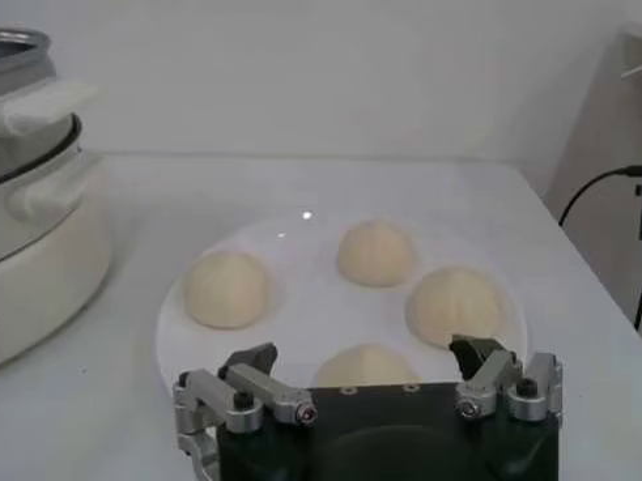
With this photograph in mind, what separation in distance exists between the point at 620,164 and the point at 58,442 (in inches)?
30.15

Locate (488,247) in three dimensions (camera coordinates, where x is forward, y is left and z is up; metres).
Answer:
(0.494, -0.196, -0.009)

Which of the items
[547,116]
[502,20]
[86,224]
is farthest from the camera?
[547,116]

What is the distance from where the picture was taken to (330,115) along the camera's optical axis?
684mm

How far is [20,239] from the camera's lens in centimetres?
34.6

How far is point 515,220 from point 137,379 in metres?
0.469

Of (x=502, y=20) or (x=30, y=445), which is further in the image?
(x=502, y=20)

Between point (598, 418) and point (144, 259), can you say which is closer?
point (598, 418)

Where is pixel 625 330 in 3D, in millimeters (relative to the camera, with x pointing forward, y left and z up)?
(379, -281, -83)

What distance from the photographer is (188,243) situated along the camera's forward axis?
0.516 m

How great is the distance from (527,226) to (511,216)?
0.094 ft

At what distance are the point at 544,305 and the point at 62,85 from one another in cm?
46.7

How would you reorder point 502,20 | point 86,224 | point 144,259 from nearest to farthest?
point 86,224, point 144,259, point 502,20

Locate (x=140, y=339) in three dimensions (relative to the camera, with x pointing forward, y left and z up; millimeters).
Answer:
(386, 159, -88)

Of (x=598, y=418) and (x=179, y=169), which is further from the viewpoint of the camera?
(x=179, y=169)

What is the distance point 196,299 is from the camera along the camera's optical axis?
1.309ft

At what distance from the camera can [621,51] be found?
0.577 meters

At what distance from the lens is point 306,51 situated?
2.059 ft

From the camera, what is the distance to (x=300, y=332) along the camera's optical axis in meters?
0.381

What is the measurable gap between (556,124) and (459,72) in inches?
7.21

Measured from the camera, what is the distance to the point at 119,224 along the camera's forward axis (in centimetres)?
56.0

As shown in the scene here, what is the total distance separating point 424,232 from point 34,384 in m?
0.405

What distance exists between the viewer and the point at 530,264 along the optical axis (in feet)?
1.526
